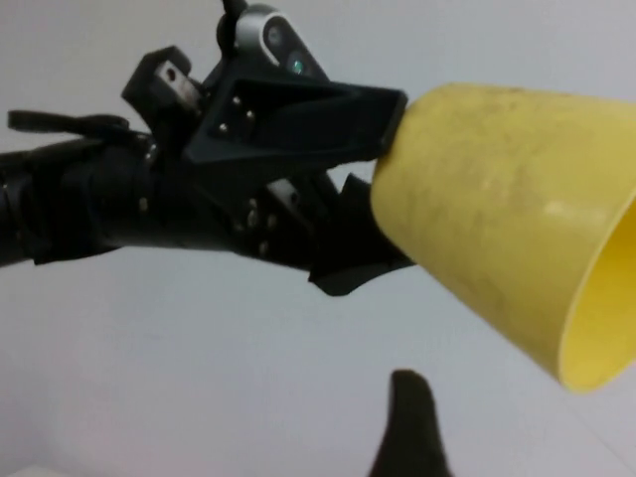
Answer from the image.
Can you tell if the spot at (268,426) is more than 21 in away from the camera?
yes

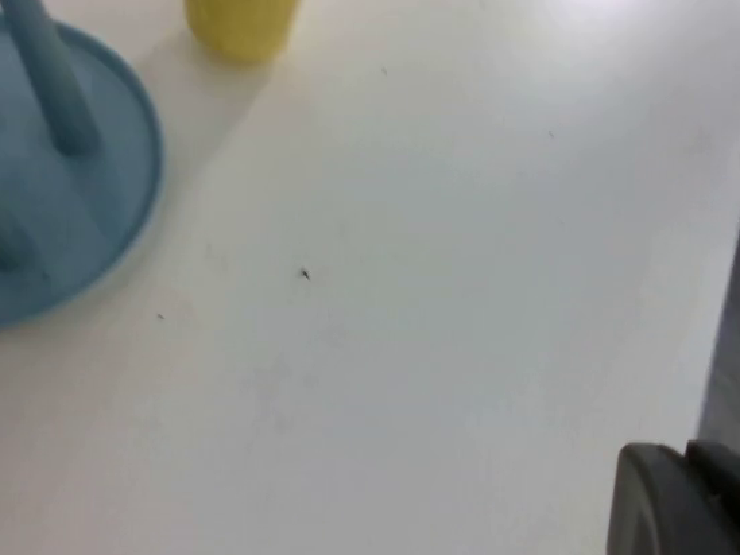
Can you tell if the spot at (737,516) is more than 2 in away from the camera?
yes

